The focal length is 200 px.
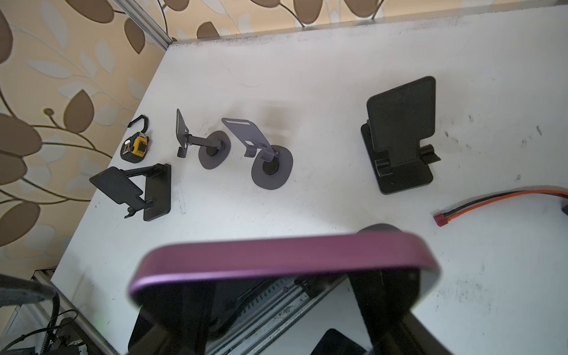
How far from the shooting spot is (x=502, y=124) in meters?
0.259

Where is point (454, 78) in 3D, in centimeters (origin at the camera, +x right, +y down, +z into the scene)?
(26.9, -14.5, 29.9)

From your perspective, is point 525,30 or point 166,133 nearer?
point 525,30

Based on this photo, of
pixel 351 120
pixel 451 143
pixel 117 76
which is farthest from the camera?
pixel 117 76

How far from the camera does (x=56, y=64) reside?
51.3cm

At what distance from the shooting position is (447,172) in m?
0.268

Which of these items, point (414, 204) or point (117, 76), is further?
point (117, 76)

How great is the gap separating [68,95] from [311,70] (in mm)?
641

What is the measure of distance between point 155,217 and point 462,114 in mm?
593

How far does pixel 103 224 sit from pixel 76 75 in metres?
0.381

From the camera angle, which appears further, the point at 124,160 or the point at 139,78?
the point at 139,78

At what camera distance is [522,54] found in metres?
0.273

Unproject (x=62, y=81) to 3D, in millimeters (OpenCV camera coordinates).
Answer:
(-567, -231, 527)

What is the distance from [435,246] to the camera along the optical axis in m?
0.252

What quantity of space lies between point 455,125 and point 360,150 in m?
0.135

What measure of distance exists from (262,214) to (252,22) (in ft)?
1.559

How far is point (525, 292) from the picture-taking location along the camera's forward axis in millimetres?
210

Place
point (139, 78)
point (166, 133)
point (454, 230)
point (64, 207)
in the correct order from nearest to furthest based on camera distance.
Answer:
point (454, 230) < point (166, 133) < point (64, 207) < point (139, 78)

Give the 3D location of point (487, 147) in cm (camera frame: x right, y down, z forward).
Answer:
(27.7, -3.9, 25.9)

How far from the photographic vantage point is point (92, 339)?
416 millimetres

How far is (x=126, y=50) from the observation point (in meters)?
0.625

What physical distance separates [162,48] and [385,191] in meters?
0.838

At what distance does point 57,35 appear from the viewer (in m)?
0.505
